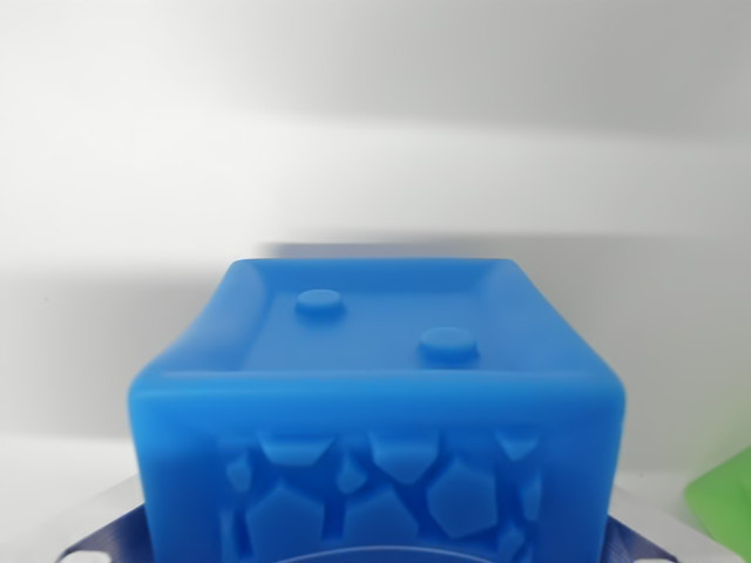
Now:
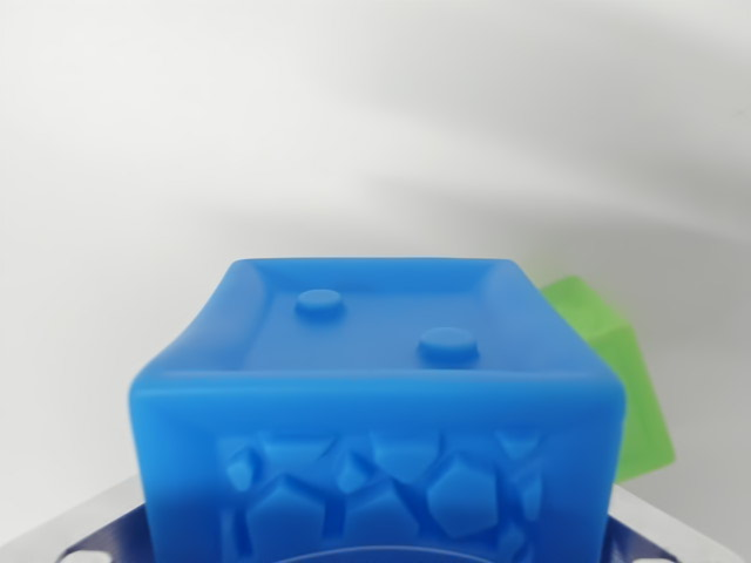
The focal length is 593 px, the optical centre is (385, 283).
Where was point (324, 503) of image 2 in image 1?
moved
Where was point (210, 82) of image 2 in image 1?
[188, 185]
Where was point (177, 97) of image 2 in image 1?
[138, 225]
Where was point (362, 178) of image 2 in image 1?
hidden
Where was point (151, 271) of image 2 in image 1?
hidden
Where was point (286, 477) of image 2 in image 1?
moved
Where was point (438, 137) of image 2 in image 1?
[620, 181]
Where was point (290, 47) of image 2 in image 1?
[315, 87]
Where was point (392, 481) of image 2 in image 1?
moved
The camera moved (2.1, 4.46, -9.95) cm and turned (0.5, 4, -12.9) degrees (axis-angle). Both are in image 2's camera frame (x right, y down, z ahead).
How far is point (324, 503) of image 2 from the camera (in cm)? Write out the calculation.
Match in image 1: it moved, so can't triangulate
Depth ≈ 7.2 cm
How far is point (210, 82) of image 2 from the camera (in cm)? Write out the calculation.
Match in image 1: (188, 185)
Lens distortion: small
With the camera's turn undone = (188, 185) rotated by (-0.5, -4, 12.9) degrees = (169, 141)
Disparity in y = 141 - 82 = 59 px
Pixels from centre = 141 - 283 = -142 px
Depth = (focal length · move down - pixels from centre · move ahead) / disparity = (593 · 4.46 - (-142) · (-9.95)) / 59 = (2644.78 - 1412.9) / 59 = 1231.88 / 59 = 20.9 cm
